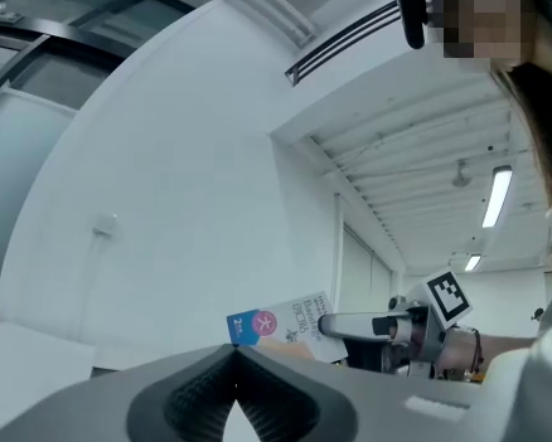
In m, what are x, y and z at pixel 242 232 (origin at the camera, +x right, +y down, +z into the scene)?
(-0.205, 0.069, 1.169)

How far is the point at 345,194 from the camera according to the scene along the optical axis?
7.575 ft

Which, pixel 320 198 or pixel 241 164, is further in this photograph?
pixel 320 198

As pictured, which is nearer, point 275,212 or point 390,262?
point 275,212

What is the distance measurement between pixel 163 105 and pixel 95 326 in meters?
1.250

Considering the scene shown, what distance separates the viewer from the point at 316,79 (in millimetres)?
1438

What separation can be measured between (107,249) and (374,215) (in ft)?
10.667

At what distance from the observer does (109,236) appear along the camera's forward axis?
2.046ft

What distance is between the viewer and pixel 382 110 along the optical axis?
152.5 cm

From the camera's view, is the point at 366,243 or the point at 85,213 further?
the point at 366,243

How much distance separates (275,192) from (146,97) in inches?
42.57

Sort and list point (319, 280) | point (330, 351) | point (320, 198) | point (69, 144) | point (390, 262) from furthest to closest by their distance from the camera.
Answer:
1. point (390, 262)
2. point (320, 198)
3. point (319, 280)
4. point (69, 144)
5. point (330, 351)

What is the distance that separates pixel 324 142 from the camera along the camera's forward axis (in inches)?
78.87

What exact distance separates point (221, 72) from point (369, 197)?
2273 mm

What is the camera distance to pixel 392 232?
329.0 centimetres

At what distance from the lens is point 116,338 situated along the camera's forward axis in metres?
0.530

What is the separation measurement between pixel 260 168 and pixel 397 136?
1359 millimetres

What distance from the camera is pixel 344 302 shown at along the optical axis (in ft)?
7.776

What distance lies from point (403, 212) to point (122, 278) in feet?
10.826

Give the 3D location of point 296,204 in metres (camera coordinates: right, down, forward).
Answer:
(0.179, -0.141, 1.666)

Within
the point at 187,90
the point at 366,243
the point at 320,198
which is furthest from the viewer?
the point at 366,243

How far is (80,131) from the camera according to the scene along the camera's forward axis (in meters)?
0.587

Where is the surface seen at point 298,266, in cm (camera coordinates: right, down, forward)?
(18.2, 35.7, 150.4)
